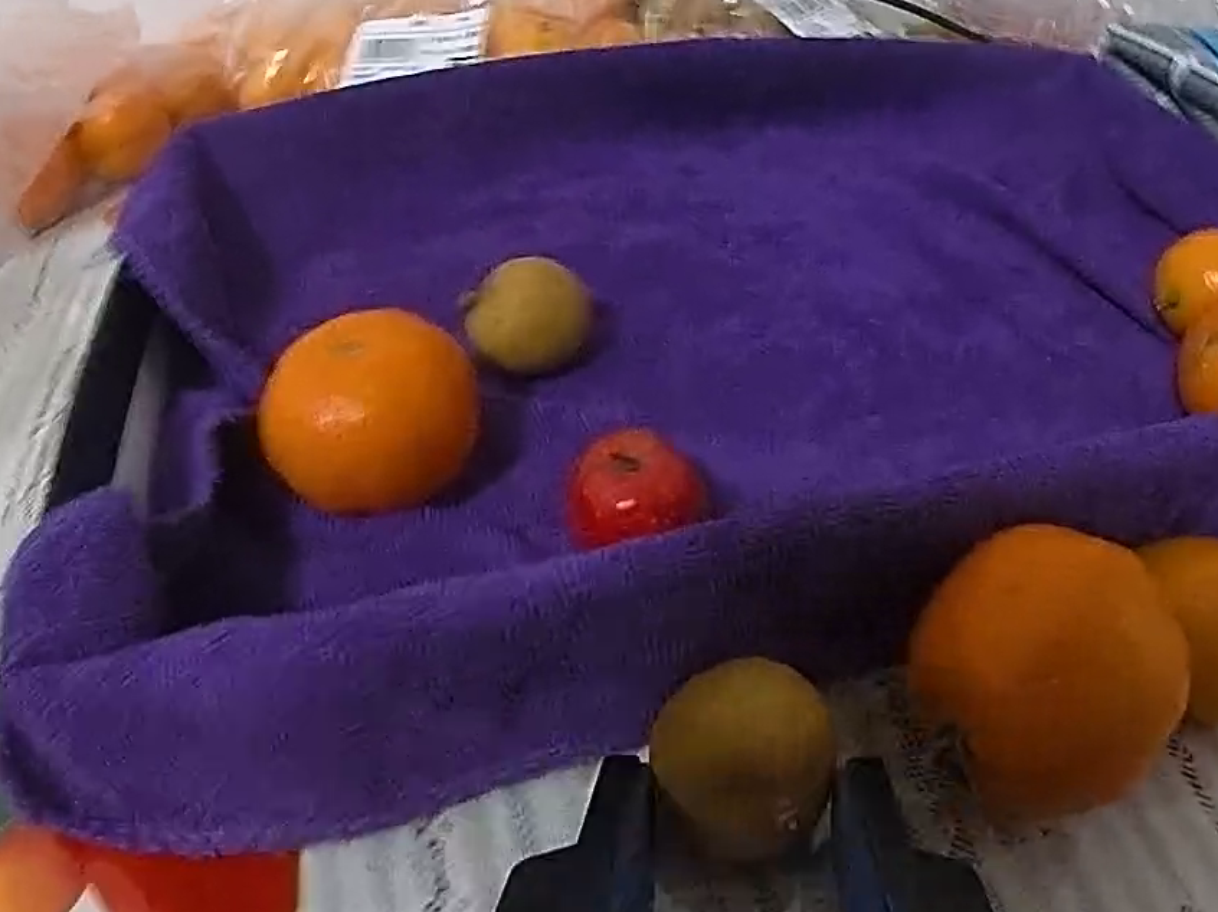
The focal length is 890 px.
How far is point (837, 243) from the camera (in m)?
0.231
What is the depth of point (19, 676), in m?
0.091
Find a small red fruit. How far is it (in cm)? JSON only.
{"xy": [638, 485], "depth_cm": 14.2}
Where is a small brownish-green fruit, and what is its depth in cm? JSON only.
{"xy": [742, 744], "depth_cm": 11.2}
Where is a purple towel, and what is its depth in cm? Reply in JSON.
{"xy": [870, 271], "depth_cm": 22.3}
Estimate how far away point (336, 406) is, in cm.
13.9
